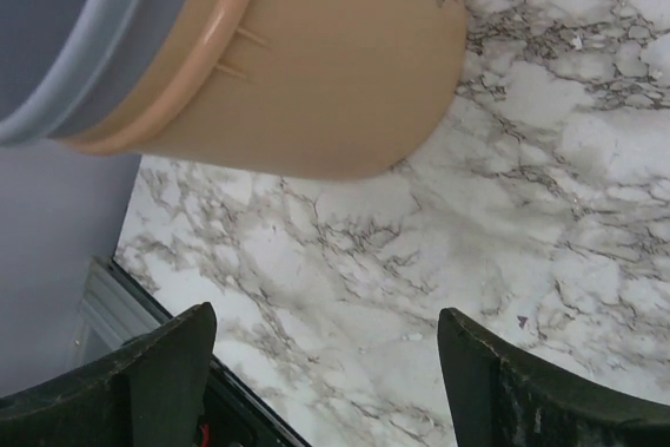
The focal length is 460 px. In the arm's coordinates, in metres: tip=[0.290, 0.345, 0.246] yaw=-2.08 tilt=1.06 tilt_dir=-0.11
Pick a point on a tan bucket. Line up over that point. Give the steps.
Tan bucket: at (312, 74)
Spot straight below the gripper: (516, 299)
Gap right in the picture ≈ -0.046 m
Gap up in the picture ≈ 0.116 m
Picture right, in the arm's axes = (cos(yaw), sin(yaw)) = (cos(-2.08), sin(-2.08)) = (-0.487, -0.873)
Picture up, in the arm's axes = (-sin(yaw), cos(yaw)) = (0.873, -0.487)
Move = gap right × picture right + gap up × picture up = -0.046 × (-0.487, -0.873) + 0.116 × (0.873, -0.487) = (0.124, -0.016) m
Goal = tip + move = (0.290, 0.345) + (0.124, -0.016) = (0.414, 0.329) m
Length of the move = √(0.124² + (-0.016)²) = 0.125 m
Lined up already (within 0.02 m)? 0.125 ≥ 0.02, so no
